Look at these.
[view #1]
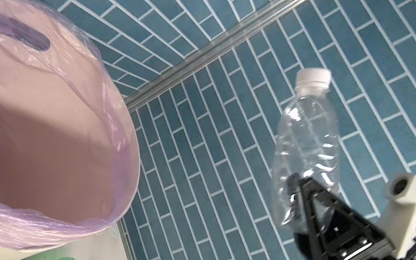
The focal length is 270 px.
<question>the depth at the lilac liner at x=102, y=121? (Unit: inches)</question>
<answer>15.1 inches or so.</answer>
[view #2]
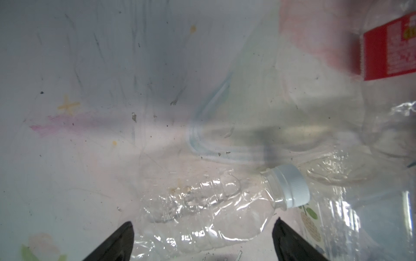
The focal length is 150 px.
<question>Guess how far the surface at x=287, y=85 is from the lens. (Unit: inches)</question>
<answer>Close to 5.2 inches.</answer>
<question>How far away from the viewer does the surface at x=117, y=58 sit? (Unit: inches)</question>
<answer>5.3 inches from the camera.</answer>
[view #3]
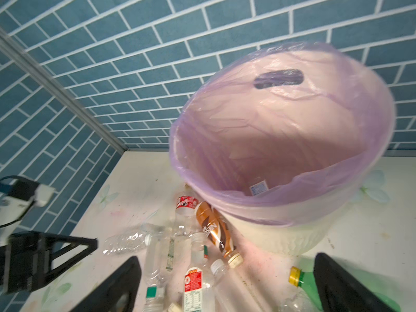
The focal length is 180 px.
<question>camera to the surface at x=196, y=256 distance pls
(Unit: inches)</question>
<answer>It's about 16.2 inches away.</answer>
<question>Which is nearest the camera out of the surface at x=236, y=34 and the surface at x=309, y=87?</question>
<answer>Pretty sure it's the surface at x=309, y=87.</answer>
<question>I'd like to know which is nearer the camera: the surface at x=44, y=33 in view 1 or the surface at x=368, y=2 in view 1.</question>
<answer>Pretty sure it's the surface at x=44, y=33 in view 1.</answer>
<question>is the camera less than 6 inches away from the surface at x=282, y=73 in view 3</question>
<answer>Nope</answer>
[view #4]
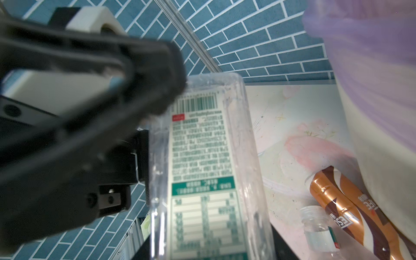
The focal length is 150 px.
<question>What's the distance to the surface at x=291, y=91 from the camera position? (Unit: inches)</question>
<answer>Looks like 17.9 inches.</answer>
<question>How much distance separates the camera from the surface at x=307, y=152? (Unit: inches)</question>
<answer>That's 13.5 inches.</answer>
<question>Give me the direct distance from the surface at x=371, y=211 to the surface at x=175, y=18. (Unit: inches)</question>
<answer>Around 28.1 inches.</answer>
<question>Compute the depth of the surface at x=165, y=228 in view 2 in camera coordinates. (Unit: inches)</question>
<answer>Roughly 6.7 inches.</answer>
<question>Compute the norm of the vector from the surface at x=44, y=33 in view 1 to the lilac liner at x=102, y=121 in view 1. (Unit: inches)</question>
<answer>Roughly 5.0 inches.</answer>
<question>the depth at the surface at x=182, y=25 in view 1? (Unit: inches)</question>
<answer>Looks like 23.6 inches.</answer>
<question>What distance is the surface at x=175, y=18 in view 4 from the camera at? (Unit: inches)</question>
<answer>It's roughly 21.6 inches from the lens.</answer>
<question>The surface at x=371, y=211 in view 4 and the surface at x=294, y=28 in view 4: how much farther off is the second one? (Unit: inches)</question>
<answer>Around 6.2 inches deeper.</answer>
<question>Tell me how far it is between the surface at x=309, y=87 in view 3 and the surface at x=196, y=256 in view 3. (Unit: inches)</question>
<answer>Just about 16.0 inches.</answer>
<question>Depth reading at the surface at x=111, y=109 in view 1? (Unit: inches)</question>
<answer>Close to 15.2 inches.</answer>
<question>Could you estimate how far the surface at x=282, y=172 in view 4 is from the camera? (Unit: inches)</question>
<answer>It's roughly 14.1 inches from the lens.</answer>
